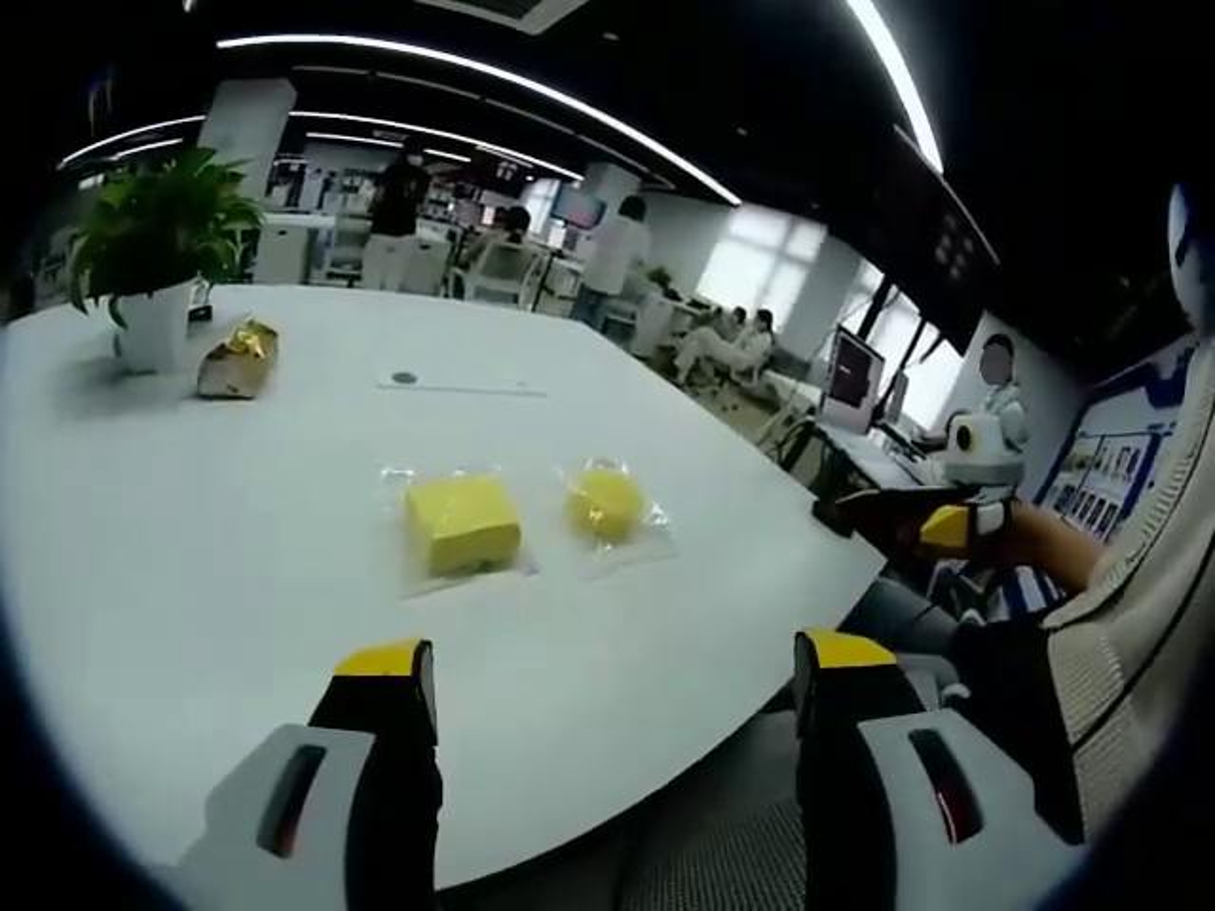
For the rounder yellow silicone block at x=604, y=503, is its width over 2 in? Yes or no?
yes

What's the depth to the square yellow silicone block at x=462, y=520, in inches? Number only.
12.0

